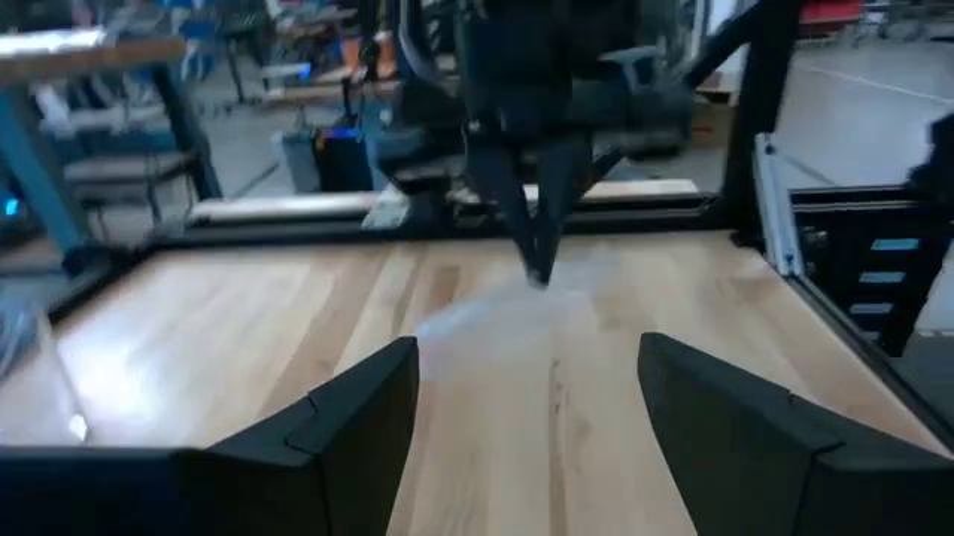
<question>In a straight line, how far is the bag at x=485, y=316 from the fingertips? Report lengths in millimeters. Return JSON.</question>
<answer>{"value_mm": 348}</answer>
